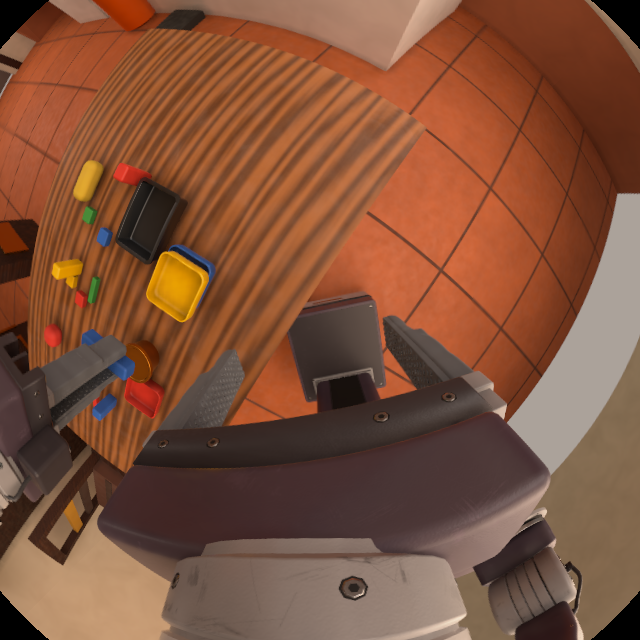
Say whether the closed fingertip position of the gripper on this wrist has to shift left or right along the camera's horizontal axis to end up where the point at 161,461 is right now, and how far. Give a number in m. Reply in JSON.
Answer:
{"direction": "left", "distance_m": 0.042}

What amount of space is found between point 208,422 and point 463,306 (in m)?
1.481

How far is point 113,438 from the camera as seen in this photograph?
1.840 ft

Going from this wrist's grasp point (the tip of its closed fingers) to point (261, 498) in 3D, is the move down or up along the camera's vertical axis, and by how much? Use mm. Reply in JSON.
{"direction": "down", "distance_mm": 18}

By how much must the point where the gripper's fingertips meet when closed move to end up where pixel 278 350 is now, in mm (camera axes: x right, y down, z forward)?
(-217, 143, 1157)

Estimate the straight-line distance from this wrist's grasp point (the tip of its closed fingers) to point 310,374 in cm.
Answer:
96.0

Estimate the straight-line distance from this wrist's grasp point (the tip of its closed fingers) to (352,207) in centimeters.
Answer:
31.6

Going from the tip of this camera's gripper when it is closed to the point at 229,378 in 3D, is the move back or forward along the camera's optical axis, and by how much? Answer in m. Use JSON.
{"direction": "back", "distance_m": 0.026}

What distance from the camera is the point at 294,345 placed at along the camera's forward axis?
42.34 inches

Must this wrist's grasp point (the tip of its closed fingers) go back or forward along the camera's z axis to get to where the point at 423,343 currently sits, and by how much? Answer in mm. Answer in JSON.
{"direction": "back", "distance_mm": 62}

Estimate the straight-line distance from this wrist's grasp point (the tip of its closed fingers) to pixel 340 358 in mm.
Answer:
930

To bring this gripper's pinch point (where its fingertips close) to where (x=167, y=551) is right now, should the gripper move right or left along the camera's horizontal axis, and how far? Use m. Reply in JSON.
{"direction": "left", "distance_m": 0.025}

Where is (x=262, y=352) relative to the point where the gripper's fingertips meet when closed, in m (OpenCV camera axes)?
(-0.105, 0.042, 0.295)

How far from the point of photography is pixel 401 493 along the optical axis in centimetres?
3.9

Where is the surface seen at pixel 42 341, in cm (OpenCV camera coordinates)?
(-90.7, 7.0, 46.1)

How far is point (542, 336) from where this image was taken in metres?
1.377

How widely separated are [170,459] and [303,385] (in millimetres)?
1106

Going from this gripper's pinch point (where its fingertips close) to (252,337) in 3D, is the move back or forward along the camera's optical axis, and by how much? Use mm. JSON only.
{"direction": "forward", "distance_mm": 286}

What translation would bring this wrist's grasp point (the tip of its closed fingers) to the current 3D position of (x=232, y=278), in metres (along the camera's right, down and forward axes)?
(-0.152, -0.096, 0.252)

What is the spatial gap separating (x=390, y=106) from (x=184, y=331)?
0.604 m
